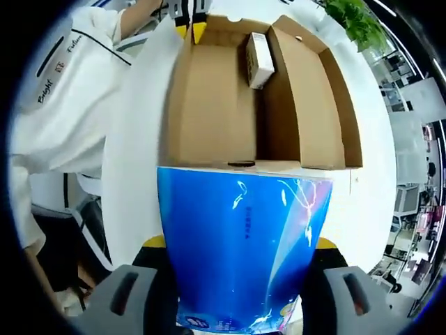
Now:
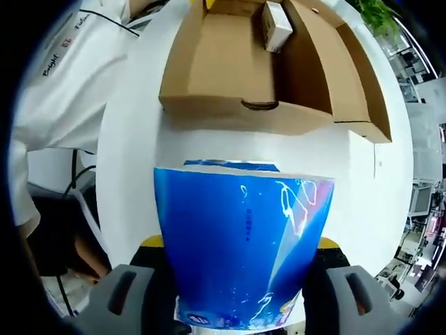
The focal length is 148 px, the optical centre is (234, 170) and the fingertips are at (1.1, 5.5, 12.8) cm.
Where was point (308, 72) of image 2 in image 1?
[285, 118]
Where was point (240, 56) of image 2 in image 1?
[226, 98]
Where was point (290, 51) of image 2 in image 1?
[271, 89]
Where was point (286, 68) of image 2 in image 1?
[267, 106]
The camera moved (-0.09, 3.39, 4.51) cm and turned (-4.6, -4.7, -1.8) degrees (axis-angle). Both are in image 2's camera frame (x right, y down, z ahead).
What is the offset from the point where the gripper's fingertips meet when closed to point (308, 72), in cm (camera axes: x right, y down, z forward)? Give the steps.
Same point in image 1: (285, 118)
Lens distortion: too large to triangulate
Depth by eye ≈ 13.5 cm
Right of the camera ≈ 9.1 cm
Down from the camera ≈ -12.1 cm
From the fingertips = (right, down, depth) − fingertips = (9.1, -12.1, 13.5) − (1.1, 5.5, 12.8) = (8.0, -17.6, 0.7) cm
Is that point where the fingertips would close? no
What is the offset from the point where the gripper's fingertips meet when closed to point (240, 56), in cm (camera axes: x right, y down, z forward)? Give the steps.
Same point in image 1: (226, 98)
Lens distortion: too large to triangulate
Depth by eye ≈ 18.7 cm
Right of the camera ≈ 0.9 cm
Down from the camera ≈ -18.4 cm
From the fingertips = (right, down, depth) − fingertips = (0.9, -18.4, 18.7) − (1.1, 5.5, 12.8) = (-0.2, -23.9, 5.9) cm
Is that point where the fingertips would close? no
